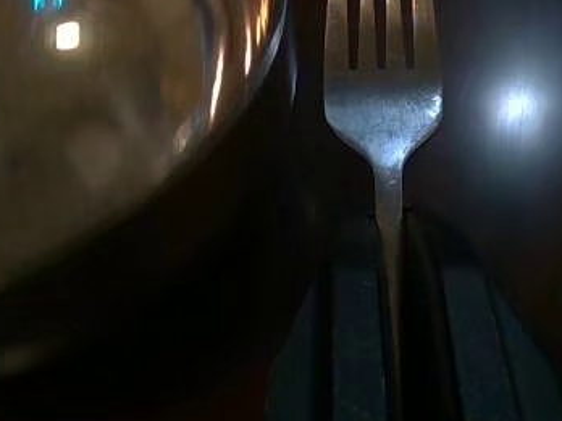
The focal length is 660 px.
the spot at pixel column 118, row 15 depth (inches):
7.5
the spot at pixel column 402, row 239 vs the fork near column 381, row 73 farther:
fork near column 381, row 73
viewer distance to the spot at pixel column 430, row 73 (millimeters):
128
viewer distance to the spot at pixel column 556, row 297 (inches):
5.9
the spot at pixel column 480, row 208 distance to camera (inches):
6.5
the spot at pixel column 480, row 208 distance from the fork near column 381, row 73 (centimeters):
5.5
